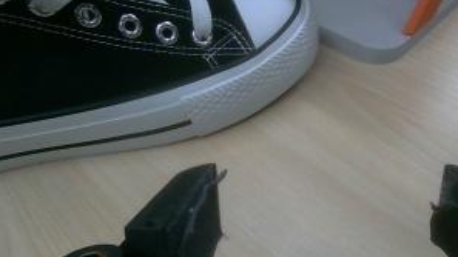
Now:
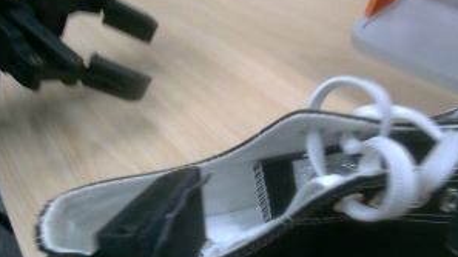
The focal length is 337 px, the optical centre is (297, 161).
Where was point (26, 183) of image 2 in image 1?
out of view
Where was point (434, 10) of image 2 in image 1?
out of view
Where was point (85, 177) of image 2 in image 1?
out of view
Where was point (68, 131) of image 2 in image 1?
out of view
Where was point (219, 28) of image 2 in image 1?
out of view
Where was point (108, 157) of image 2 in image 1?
out of view
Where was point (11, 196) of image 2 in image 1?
out of view
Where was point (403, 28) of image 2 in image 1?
out of view
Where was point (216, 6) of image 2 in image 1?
out of view
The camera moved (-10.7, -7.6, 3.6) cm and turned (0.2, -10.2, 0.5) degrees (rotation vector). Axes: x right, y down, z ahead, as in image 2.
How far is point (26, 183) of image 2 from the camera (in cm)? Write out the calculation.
Match in image 1: out of view, so can't triangulate
Depth: about 23.7 cm
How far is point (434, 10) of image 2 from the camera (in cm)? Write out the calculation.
Match in image 1: out of view, so can't triangulate
Depth: about 30.7 cm
